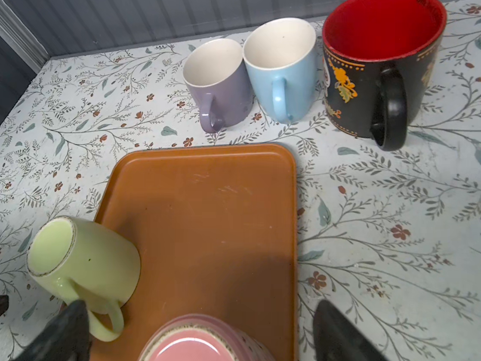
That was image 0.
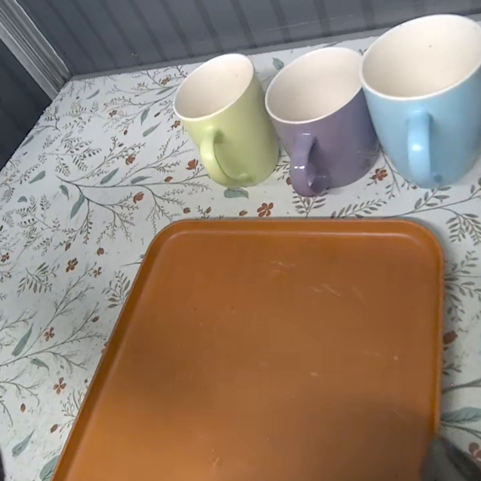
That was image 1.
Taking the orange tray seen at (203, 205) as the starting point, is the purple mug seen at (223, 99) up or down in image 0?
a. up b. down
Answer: a
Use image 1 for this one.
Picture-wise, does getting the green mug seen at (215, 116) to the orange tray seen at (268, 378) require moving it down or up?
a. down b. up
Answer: a
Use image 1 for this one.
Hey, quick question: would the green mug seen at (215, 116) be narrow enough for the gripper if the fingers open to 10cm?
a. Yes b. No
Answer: a
